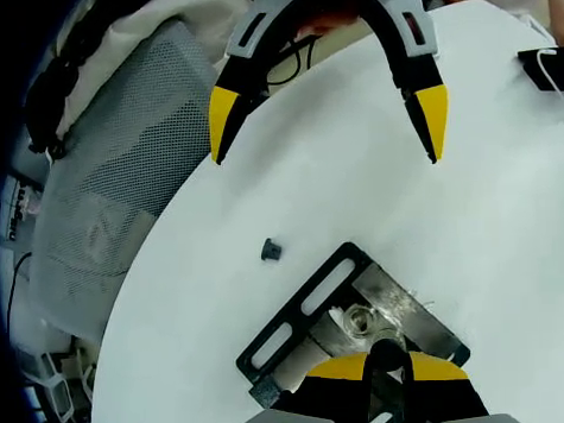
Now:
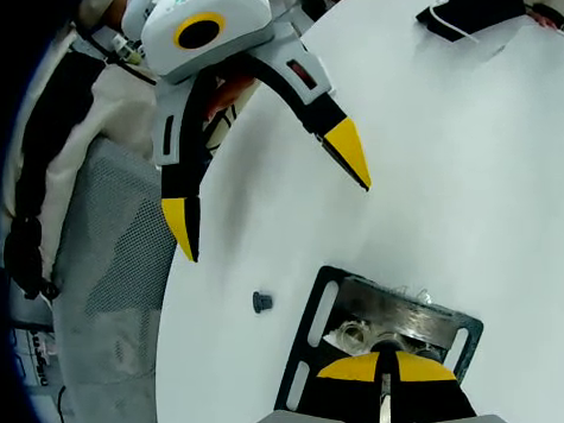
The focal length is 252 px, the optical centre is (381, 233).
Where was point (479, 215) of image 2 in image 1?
[504, 255]
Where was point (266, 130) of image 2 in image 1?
[339, 87]
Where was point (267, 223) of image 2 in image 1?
[306, 176]
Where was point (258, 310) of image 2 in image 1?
[263, 257]
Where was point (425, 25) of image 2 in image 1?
[522, 63]
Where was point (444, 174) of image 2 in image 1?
[490, 204]
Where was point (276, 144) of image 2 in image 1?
[344, 104]
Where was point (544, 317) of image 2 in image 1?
[520, 369]
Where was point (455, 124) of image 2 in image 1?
[516, 164]
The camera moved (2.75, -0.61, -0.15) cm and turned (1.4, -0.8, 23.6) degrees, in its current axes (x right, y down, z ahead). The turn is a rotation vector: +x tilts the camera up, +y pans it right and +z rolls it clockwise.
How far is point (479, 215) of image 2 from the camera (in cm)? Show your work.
Match in image 1: (504, 255)
Lens distortion: too large to triangulate
Depth by eye ≈ 20.0 cm
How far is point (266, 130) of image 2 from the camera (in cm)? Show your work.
Match in image 1: (339, 87)
Lens distortion: too large to triangulate
Depth by eye ≈ 23.9 cm
